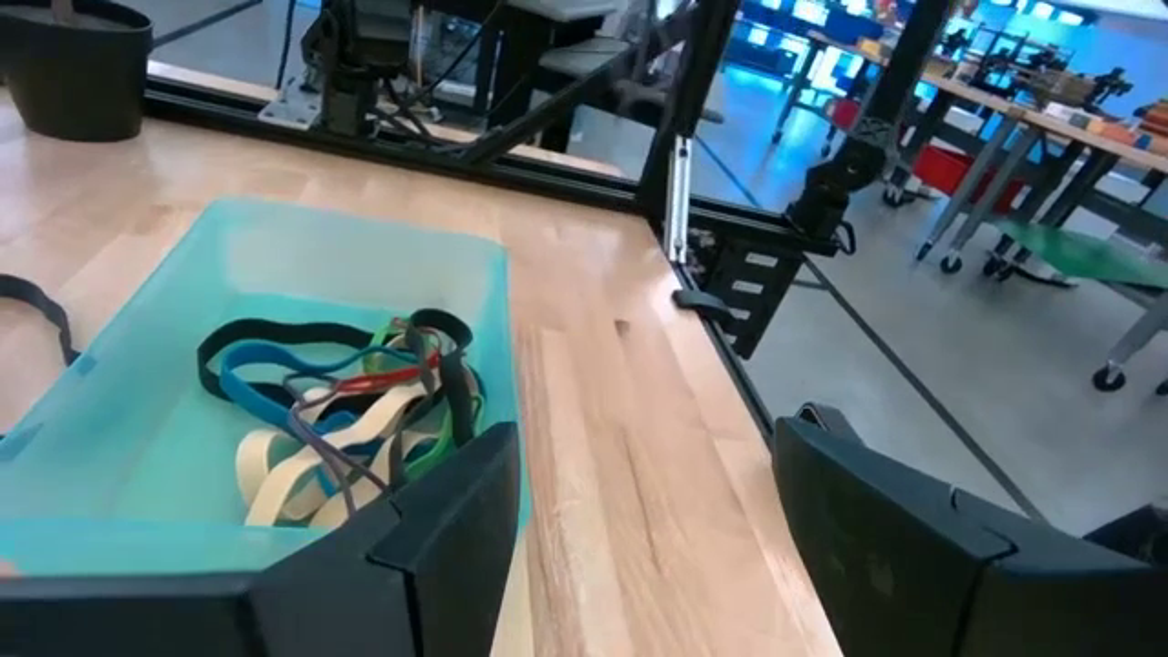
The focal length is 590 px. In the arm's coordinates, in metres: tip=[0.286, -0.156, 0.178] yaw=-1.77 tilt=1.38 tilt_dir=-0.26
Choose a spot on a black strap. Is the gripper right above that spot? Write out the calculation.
Black strap: pixel (19, 289)
Where the gripper would land: below the picture
Error right in the picture ≈ -0.307 m
Error up in the picture ≈ 0.227 m
Picture right, in the arm's axes = (cos(yaw), sin(yaw)) = (cos(-1.77), sin(-1.77)) = (-0.198, -0.980)
Picture up, in the arm's axes = (-sin(yaw), cos(yaw)) = (0.980, -0.198)
Move = error right × picture right + error up × picture up = -0.307 × (-0.198, -0.980) + 0.227 × (0.980, -0.198) = (0.283, 0.256) m
Goal = tip + move = (0.286, -0.156) + (0.283, 0.256) = (0.569, 0.100) m
Distance to move = √(0.283² + 0.256²) = 0.382 m
Lined up (within 0.02 m)? 0.382 ≥ 0.02, so no
